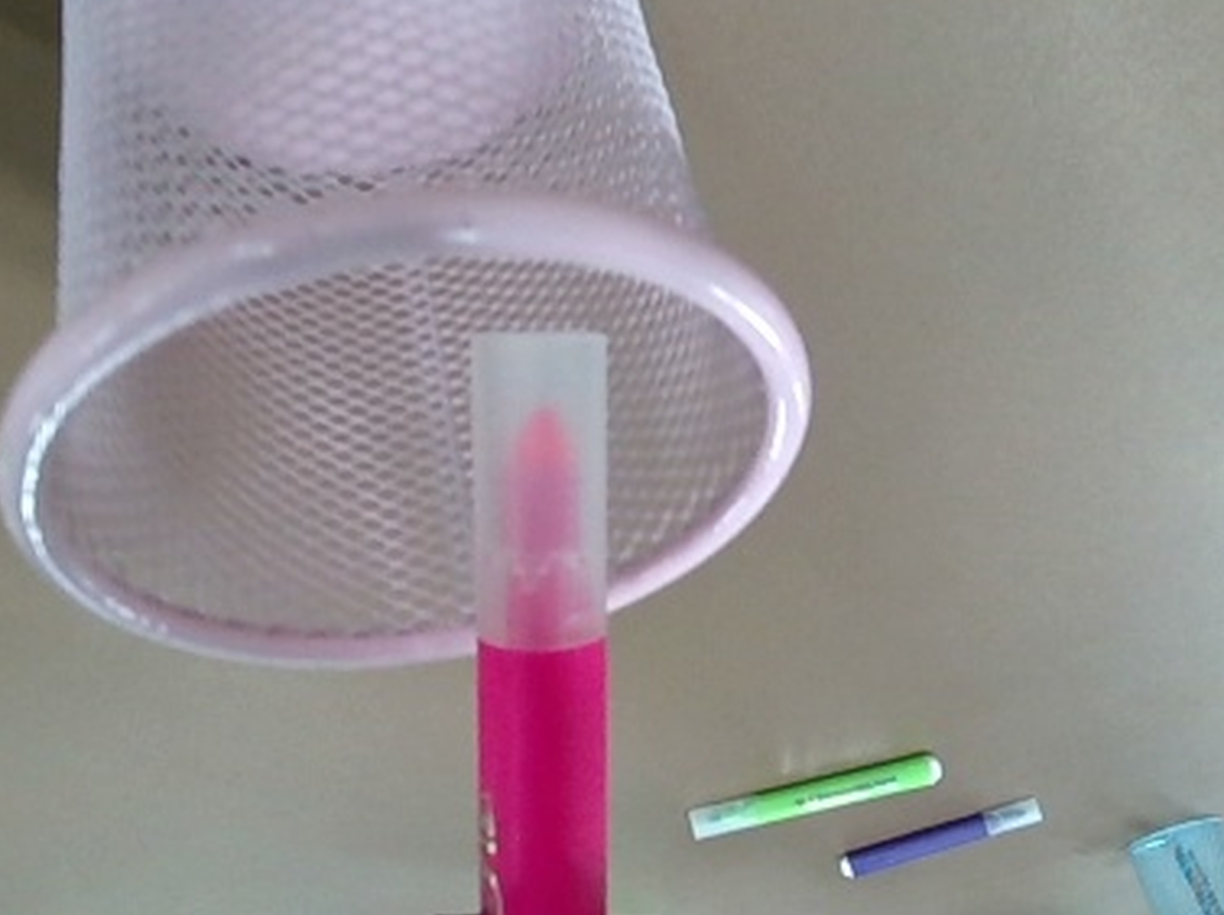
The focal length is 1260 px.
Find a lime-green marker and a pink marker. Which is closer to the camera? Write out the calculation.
Lime-green marker: at (917, 770), depth: about 64.0 cm
Pink marker: at (534, 381), depth: about 13.4 cm
Comparison: 13.4 < 64.0
Closer to the camera: pink marker
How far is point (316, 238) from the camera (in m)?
0.107
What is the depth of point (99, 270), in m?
0.114
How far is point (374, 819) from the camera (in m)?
0.544
